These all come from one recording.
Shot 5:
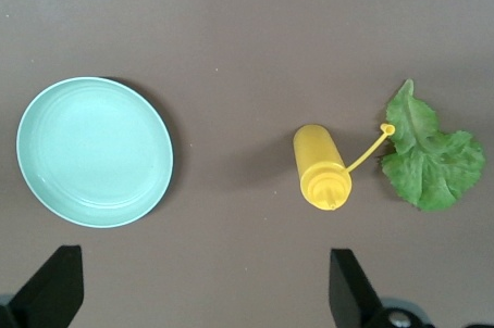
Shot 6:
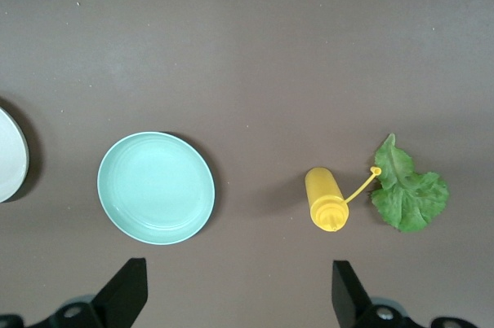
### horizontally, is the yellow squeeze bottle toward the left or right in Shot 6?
right

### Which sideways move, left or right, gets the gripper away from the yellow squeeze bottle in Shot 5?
left

